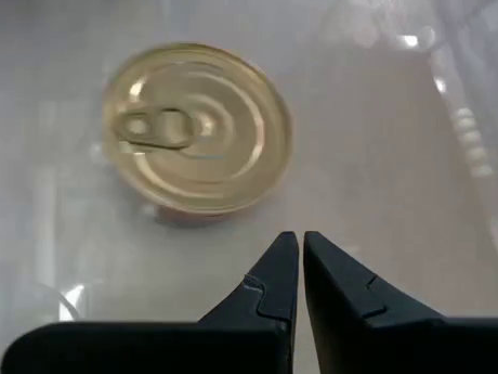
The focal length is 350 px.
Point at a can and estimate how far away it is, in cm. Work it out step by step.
Position in the image: (199, 125)
Edges: (104, 130), (290, 130)
Apparent span = 290 - 104 = 186 px
Real span ~ 7.9 cm
Depth = focal length * real span / apparent span = 350 * 7.9 / 186 = 14.9 cm
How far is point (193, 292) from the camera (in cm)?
17.1
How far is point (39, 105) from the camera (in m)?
0.175
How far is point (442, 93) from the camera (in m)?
0.288
